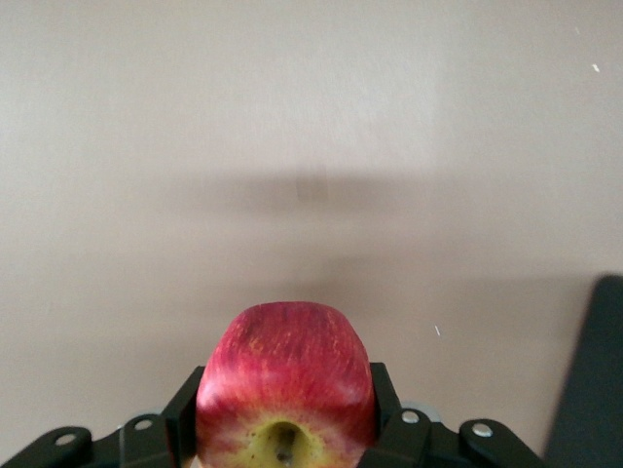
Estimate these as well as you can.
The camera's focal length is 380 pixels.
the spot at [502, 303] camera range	30.2 centimetres.
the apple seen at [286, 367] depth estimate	11.3 centimetres.
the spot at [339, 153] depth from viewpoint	28.0 centimetres.
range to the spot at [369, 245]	29.6 centimetres.
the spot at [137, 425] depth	11.0 centimetres.
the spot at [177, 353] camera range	32.7 centimetres.
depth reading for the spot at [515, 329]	30.7 centimetres.
